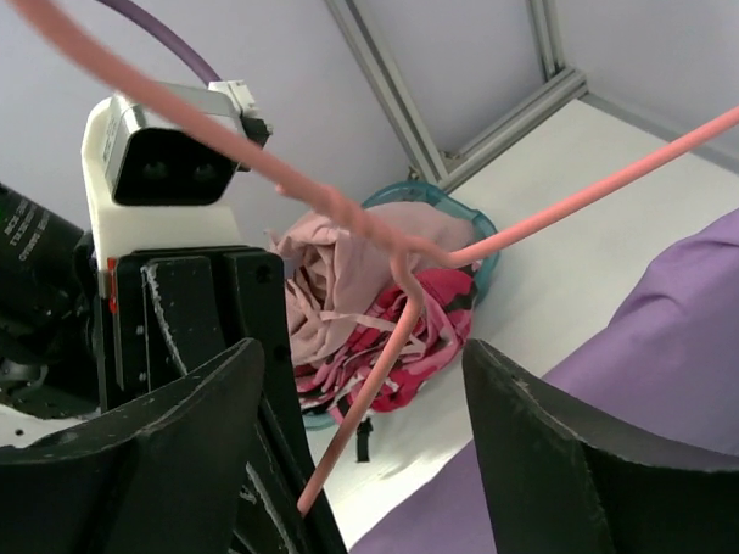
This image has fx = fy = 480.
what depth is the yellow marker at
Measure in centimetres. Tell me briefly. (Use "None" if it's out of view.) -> None
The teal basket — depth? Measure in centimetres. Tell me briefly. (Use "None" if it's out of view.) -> 64.7 centimeters or so.
